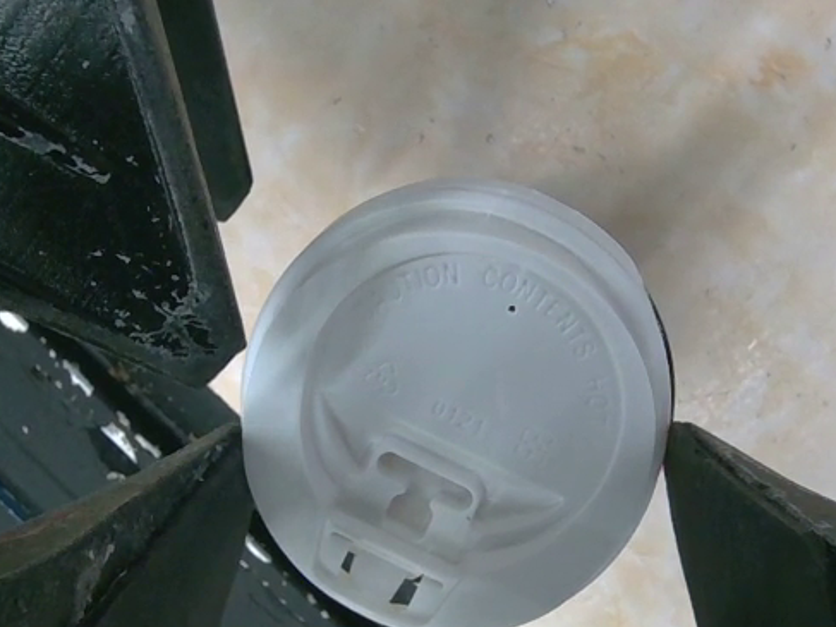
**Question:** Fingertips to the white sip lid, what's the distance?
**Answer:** 21mm.

